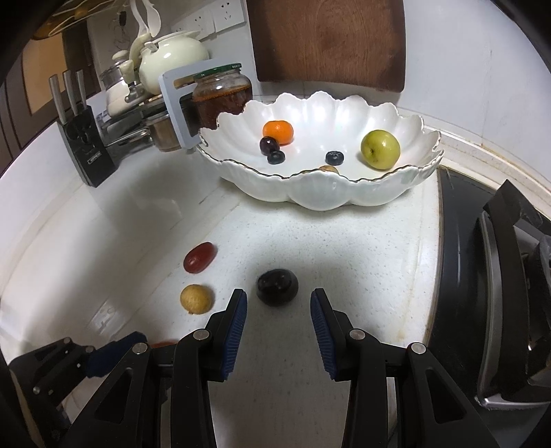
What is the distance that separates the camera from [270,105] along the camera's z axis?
303mm

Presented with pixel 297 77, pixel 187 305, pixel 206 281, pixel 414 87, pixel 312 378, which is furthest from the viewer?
pixel 297 77

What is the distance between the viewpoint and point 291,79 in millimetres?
300

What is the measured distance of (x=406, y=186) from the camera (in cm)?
13.9

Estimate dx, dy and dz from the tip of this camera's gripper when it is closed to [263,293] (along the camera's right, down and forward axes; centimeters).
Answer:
(-1.1, 0.0, 0.6)

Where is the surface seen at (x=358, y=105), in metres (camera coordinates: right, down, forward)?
(0.130, -0.214, 0.283)

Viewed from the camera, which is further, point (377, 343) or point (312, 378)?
point (312, 378)

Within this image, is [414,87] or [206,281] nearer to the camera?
[206,281]

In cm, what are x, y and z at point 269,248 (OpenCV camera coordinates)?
(-0.8, 1.0, 18.0)

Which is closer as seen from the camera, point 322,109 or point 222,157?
point 222,157

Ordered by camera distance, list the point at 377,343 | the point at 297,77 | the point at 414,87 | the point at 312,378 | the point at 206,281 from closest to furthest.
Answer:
the point at 377,343 < the point at 312,378 < the point at 206,281 < the point at 414,87 < the point at 297,77

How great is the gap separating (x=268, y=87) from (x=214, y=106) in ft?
0.51

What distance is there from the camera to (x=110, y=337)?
0.13 m

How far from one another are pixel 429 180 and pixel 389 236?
0.438 ft

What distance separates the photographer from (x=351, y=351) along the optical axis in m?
0.07

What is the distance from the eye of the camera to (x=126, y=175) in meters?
0.37

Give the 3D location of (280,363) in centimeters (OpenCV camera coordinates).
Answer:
(0.1, 7.9, 11.7)

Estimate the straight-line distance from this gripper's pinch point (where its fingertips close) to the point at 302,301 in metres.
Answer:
0.02

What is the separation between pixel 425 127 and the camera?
0.25m

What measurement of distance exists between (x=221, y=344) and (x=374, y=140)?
23.7 cm

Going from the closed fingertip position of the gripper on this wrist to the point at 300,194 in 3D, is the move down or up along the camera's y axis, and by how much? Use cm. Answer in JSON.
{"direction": "up", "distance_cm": 6.7}

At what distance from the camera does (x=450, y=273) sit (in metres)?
0.13

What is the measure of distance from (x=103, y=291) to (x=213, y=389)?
0.545 feet

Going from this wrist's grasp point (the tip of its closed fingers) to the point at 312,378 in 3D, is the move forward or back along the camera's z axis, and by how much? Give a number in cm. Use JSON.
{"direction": "back", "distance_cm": 2.2}

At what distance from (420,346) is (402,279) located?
9.0 centimetres

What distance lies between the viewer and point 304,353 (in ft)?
0.39

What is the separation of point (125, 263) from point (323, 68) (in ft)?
1.29
